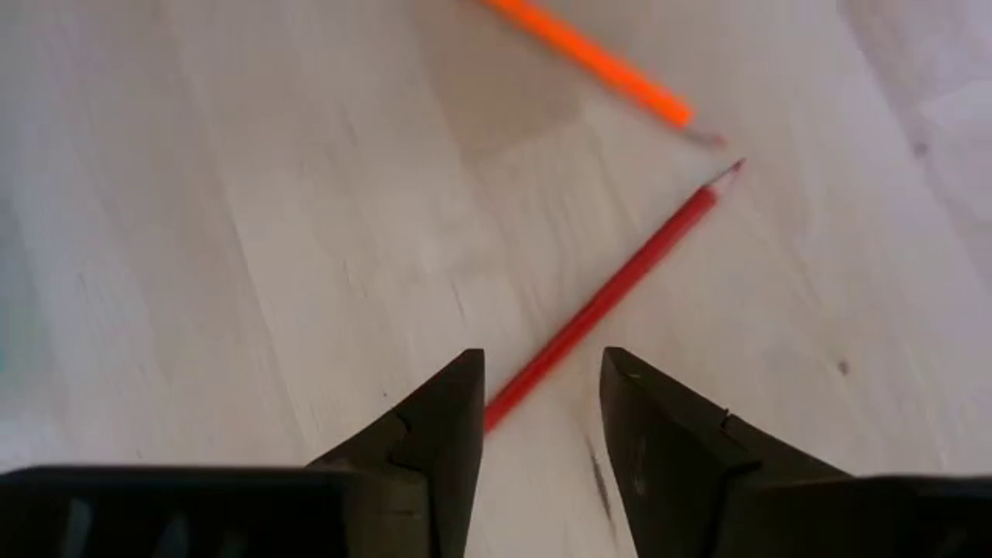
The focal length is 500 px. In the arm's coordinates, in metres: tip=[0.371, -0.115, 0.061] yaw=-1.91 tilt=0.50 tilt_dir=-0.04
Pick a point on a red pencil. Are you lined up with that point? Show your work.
Red pencil: at (622, 287)
Going straight down, the gripper lands at: (561, 363)
Error right in the picture ~ 0.021 m
Error up in the picture ~ 0.025 m
Picture right, in the arm's axes = (cos(yaw), sin(yaw)) = (cos(-1.91), sin(-1.91)) = (-0.333, -0.943)
Picture up, in the arm's axes = (-sin(yaw), cos(yaw)) = (0.943, -0.333)
Move = error right * picture right + error up * picture up = 0.021 * (-0.333, -0.943) + 0.025 * (0.943, -0.333) = (0.017, -0.028) m
Target = tip + move = (0.371, -0.115) + (0.017, -0.028) = (0.388, -0.143) m
Length of the move = sqrt(0.017**2 + (-0.028)**2) = 0.033 m
Lined up (within 0.02 m)? 0.033 >= 0.02, so no
